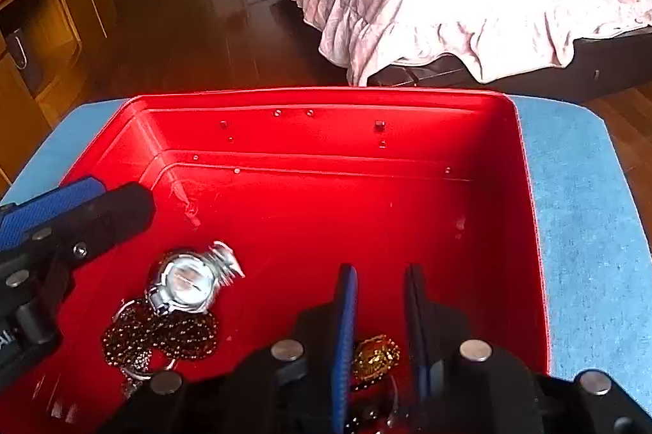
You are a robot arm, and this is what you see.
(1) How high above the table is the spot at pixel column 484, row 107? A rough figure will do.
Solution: 6 cm
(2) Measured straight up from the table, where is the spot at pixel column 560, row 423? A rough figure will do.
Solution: 10 cm
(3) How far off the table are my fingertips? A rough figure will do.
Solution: 6 cm
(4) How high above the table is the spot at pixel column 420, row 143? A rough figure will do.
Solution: 3 cm
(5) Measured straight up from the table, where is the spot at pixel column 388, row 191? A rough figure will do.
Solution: 0 cm
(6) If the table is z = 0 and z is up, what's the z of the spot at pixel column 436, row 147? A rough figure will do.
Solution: 3 cm
